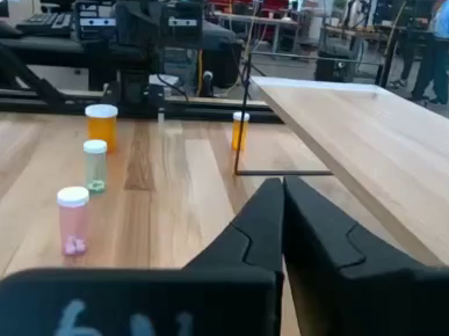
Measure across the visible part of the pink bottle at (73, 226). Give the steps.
Real span ≈ 6.6 cm
Edges: (73, 187), (73, 255)
Apparent span = 255 - 187 = 68 px
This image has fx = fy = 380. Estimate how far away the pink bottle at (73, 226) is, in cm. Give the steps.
Depth = focal length * real span / apparent span = 380 * 6.6 / 68 = 36.9 cm
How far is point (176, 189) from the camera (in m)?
0.496
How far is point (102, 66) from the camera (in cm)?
109.3
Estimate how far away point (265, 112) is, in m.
0.820
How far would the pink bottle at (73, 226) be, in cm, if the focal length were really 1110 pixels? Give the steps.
Depth = focal length * real span / apparent span = 1110 * 6.6 / 68 = 107.7 cm
